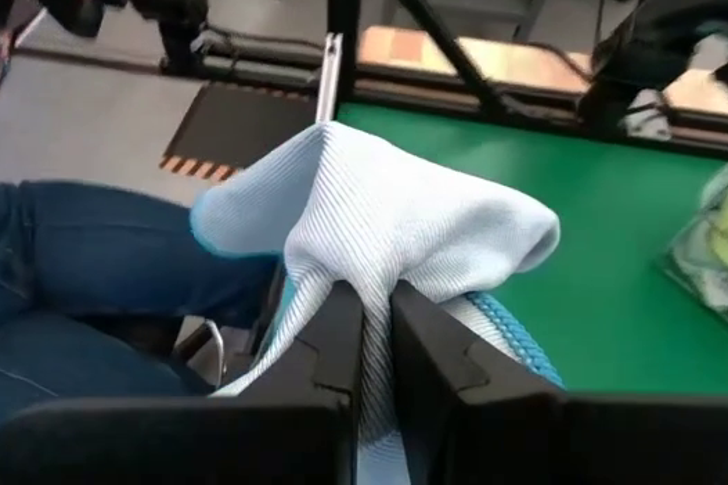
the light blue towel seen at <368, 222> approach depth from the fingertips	0.7 cm
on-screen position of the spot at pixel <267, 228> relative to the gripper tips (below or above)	Above
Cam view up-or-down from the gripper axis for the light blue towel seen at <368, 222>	Up
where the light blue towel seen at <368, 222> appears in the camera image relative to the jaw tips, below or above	Above
